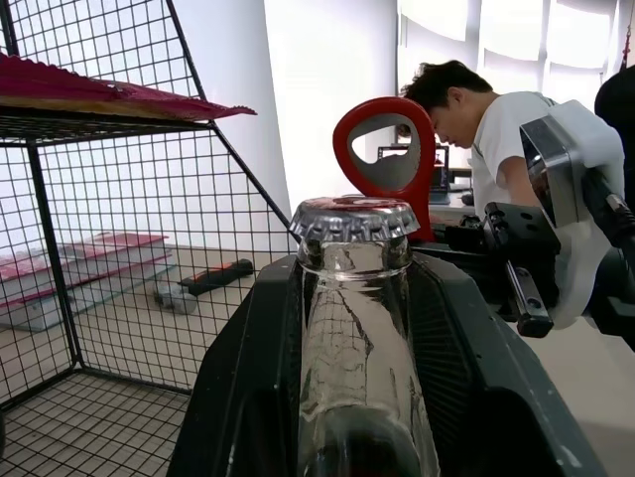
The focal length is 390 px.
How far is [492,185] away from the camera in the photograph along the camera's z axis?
0.945m

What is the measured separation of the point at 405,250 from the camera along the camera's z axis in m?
0.081

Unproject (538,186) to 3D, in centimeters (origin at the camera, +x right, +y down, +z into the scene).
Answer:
(8.8, -2.0, 15.6)

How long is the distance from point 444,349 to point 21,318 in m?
0.504

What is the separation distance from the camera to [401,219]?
0.080 meters

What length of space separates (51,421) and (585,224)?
0.358m

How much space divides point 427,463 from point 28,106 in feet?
0.554

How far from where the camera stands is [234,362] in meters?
0.061

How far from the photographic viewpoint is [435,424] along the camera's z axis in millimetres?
68

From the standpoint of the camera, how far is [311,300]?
0.267 feet

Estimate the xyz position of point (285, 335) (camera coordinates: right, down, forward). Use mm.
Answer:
(-5, 16, 65)

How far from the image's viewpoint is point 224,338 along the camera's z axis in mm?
68

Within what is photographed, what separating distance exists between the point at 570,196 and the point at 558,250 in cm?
3.2

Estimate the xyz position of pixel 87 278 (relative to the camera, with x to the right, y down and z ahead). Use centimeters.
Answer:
(-27.1, 5.2, 46.2)

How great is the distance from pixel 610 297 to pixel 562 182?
66 mm

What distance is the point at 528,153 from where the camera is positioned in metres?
0.161

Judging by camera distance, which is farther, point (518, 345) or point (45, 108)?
point (45, 108)

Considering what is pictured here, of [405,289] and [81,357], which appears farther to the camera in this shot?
[81,357]

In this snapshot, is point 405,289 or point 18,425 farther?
point 18,425

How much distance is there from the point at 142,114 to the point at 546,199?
177mm

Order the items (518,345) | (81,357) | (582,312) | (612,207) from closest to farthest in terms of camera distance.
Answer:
(518,345) < (612,207) < (582,312) < (81,357)

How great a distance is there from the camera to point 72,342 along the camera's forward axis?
1.213ft

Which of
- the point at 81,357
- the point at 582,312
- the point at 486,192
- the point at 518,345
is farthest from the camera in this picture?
the point at 486,192
